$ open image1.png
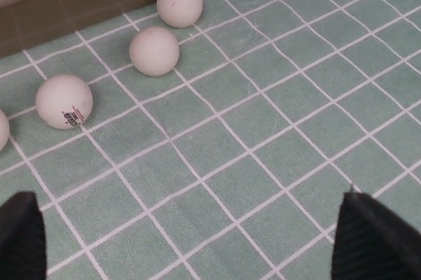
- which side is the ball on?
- Left.
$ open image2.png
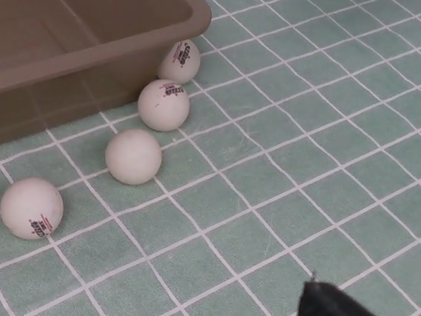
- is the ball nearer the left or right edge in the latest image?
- Left.
